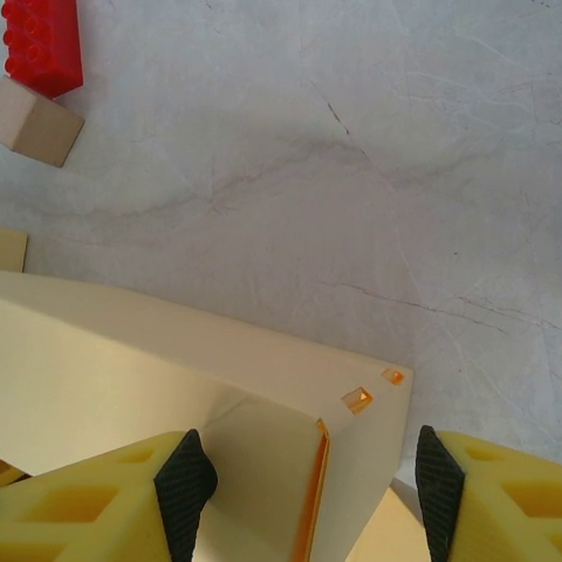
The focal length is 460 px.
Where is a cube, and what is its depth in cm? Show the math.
Location: (34, 122)
Edge pixels: (15, 152), (44, 98)
Apparent span = √((44 - 15)² + (152 - 98)²) = 61 px
Actual span ≈ 3.1 cm
Distance from the camera = focal length · actual span / apparent span = 460 · 3.1 / 61 = 23.4 cm
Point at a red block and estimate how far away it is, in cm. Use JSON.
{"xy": [41, 45], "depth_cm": 23.6}
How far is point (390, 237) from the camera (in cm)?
18.4
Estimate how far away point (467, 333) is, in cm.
17.1
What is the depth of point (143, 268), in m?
0.23
